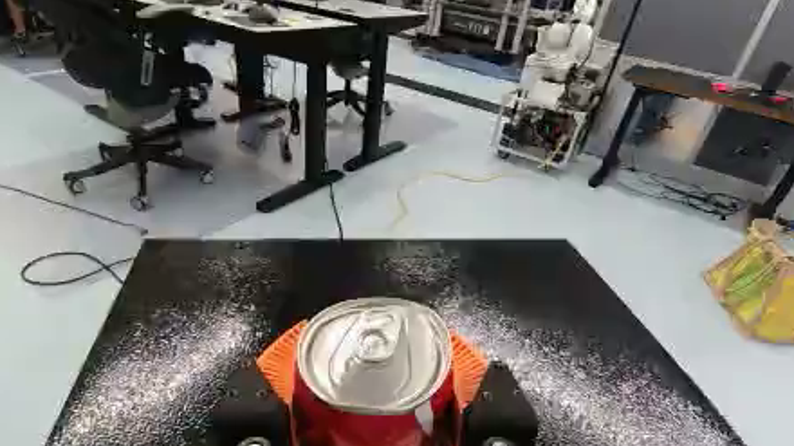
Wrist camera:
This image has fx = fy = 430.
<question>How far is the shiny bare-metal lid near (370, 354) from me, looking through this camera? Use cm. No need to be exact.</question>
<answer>15 cm</answer>
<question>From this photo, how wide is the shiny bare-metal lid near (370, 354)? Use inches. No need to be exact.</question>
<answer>2 in</answer>
